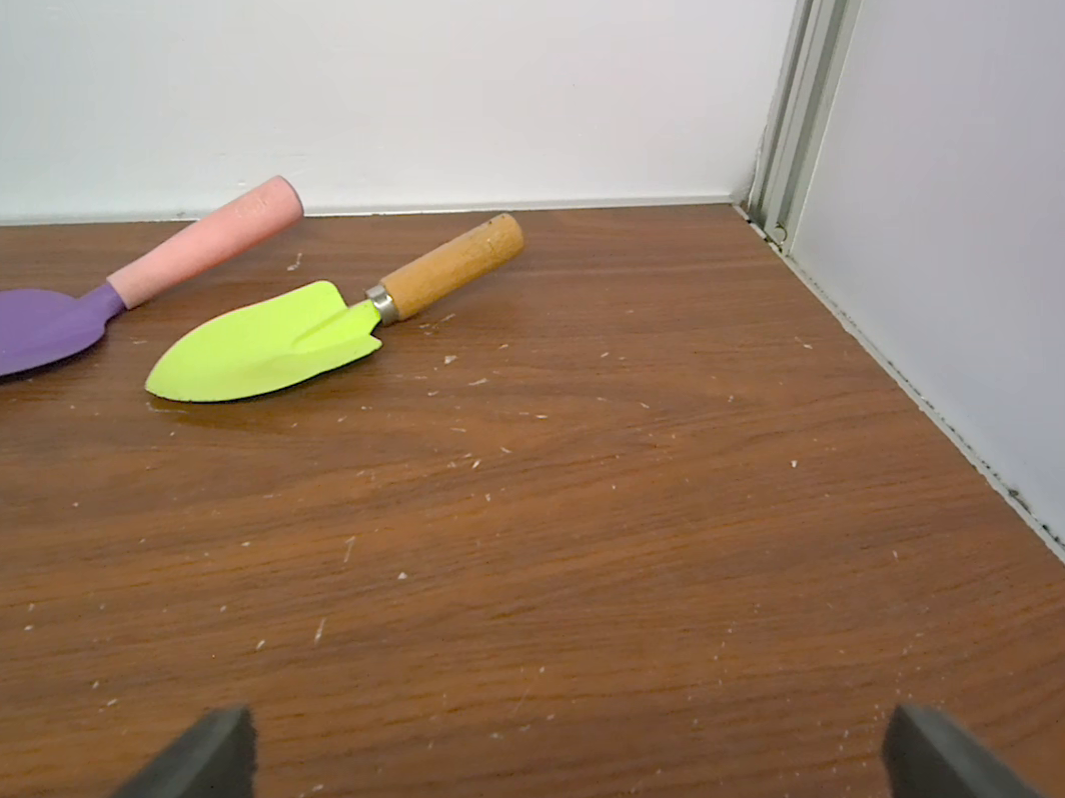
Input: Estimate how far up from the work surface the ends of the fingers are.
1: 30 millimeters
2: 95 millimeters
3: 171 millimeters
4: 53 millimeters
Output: 2
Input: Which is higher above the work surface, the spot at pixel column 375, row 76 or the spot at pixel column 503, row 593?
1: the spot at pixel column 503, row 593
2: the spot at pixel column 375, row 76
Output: 2
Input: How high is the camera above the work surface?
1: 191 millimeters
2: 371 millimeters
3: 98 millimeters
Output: 1
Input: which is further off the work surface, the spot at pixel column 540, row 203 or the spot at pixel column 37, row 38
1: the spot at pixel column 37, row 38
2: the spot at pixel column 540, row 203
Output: 1
